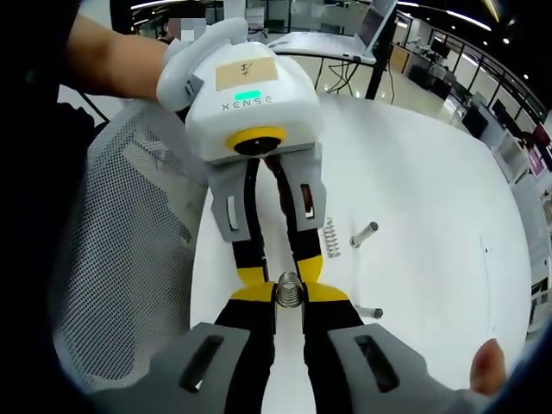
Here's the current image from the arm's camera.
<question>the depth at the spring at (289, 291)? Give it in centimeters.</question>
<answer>~11.3 cm</answer>
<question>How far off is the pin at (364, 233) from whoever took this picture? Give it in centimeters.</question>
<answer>~19.3 cm</answer>
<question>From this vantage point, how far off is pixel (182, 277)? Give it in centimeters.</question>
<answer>~22.6 cm</answer>
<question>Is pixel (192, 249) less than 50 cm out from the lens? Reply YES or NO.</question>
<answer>YES</answer>
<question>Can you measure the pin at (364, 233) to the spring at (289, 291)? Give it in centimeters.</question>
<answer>~12.2 cm</answer>
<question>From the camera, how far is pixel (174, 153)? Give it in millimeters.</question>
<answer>~229 mm</answer>
